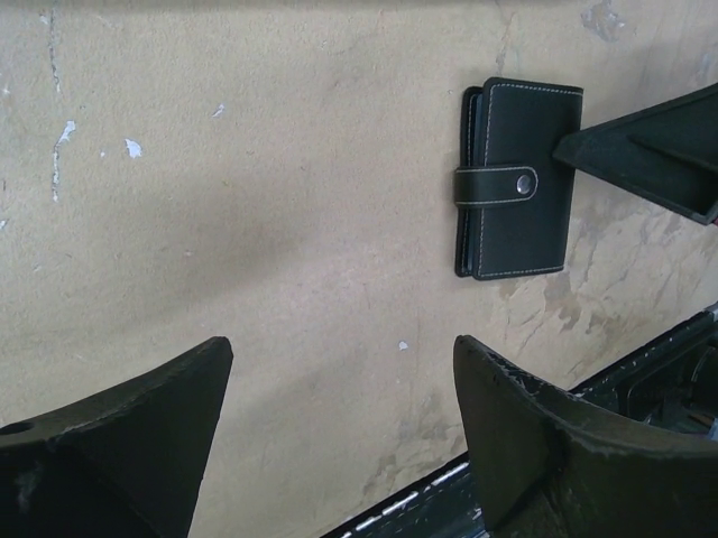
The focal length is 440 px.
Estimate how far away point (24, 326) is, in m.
0.17
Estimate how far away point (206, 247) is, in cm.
19.0
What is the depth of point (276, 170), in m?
0.20
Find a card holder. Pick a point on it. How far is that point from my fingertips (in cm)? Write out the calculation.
Where the fingertips would meet: at (340, 346), depth ~ 14.8 cm
Card holder: at (512, 191), depth ~ 23.3 cm
Ahead = object depth - fingertip depth = 23.3 - 14.8 = 8.5 cm
Right of the fingertips ~ 8.7 cm
Down from the fingertips ~ -6.9 cm
Straight-line distance = sqrt(ahead**2 + right**2 + down**2) = sqrt(8.5**2 + 8.7**2 + (-6.9)**2) = 14.0 cm
